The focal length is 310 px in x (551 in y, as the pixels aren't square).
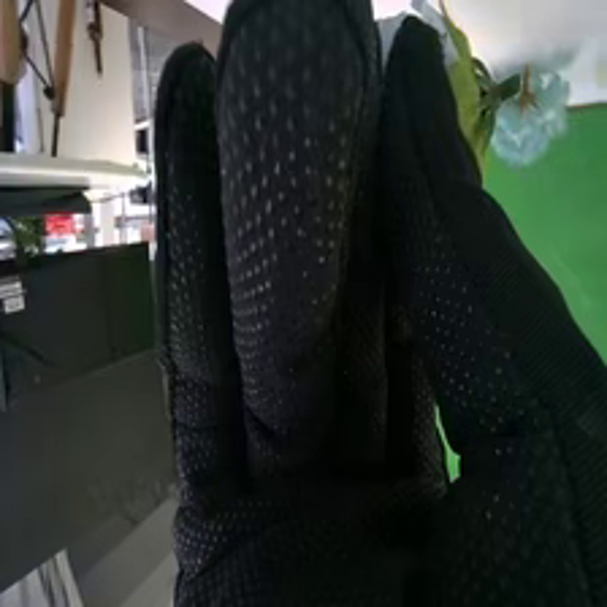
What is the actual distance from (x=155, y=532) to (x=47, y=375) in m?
3.064

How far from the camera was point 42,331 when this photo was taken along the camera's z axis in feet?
2.027

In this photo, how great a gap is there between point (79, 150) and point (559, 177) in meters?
2.178

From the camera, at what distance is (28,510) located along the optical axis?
0.616 m

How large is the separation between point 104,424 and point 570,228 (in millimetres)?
1334

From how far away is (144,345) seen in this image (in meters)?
0.765

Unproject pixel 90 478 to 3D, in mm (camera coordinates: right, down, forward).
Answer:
(-491, 226, 690)

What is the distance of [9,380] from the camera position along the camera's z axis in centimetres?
58.7

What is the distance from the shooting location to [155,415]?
794 mm

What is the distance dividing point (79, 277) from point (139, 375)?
18.2cm

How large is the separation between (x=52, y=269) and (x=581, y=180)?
1.387 metres

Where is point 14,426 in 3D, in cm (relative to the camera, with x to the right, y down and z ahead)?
(-57.2, 13.8, 59.6)

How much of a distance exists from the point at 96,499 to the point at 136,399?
0.148 meters

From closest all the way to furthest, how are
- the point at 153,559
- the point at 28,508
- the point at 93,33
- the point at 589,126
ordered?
the point at 28,508 < the point at 589,126 < the point at 93,33 < the point at 153,559

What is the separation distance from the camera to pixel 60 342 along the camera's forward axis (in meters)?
0.639

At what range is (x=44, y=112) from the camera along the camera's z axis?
0.748 metres

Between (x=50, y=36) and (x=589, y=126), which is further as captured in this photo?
(x=589, y=126)

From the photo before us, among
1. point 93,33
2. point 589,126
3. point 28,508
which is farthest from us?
point 93,33

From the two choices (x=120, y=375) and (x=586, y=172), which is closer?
(x=120, y=375)

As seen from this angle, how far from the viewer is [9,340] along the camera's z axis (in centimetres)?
58.6

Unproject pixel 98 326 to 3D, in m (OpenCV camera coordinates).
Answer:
(-0.470, 0.032, 0.687)

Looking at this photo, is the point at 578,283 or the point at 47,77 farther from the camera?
the point at 578,283

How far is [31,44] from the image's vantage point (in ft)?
2.251
